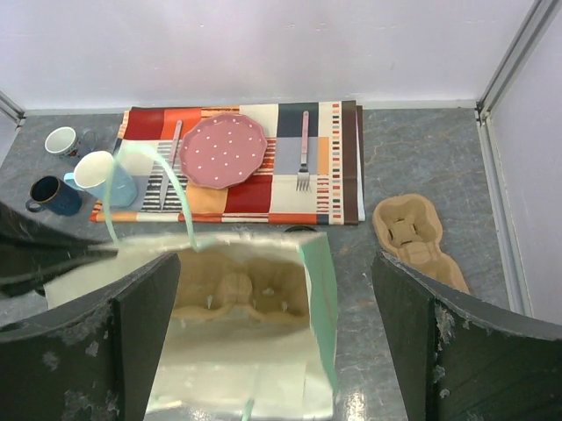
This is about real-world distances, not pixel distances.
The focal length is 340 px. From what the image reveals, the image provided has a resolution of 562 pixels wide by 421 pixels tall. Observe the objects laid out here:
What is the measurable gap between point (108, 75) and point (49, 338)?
880 millimetres

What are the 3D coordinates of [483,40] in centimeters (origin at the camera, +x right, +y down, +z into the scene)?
(37.8, -31.7, 62.9)

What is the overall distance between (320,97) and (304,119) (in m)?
0.07

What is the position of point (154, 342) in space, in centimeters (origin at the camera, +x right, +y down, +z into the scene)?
(-4.4, 4.7, 12.1)

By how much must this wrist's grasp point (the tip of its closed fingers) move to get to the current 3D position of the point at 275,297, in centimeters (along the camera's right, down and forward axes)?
(-0.4, 10.1, 33.5)

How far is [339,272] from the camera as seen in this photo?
2.021 feet

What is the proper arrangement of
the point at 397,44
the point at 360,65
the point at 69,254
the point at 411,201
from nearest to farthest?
the point at 69,254 → the point at 411,201 → the point at 397,44 → the point at 360,65

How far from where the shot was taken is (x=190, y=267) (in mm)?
435

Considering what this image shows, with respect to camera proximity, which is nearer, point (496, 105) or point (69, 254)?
point (69, 254)

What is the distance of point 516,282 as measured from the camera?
57.7 cm

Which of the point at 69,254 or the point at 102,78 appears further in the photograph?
the point at 102,78

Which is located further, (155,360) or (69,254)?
(69,254)

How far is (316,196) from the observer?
2.245ft

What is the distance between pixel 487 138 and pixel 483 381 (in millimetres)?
770

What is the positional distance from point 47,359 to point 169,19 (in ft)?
2.40

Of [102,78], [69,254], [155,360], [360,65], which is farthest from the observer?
[102,78]

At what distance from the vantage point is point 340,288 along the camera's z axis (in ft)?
1.98

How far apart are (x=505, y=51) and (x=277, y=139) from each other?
0.47 metres

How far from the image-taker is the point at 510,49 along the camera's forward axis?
2.075 ft

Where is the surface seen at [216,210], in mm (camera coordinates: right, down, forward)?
(-128, -2, 700)

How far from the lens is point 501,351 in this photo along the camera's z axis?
64mm

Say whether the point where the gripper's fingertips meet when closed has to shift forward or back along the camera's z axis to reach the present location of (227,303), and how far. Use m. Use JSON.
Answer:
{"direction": "forward", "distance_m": 0.273}

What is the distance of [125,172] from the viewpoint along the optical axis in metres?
0.69

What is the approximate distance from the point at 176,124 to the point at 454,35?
23.85 inches

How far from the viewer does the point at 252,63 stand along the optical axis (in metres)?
0.73

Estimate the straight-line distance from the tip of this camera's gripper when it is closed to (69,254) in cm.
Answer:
18.4

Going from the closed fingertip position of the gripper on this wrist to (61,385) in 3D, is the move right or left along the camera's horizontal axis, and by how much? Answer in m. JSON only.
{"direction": "left", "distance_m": 0.043}
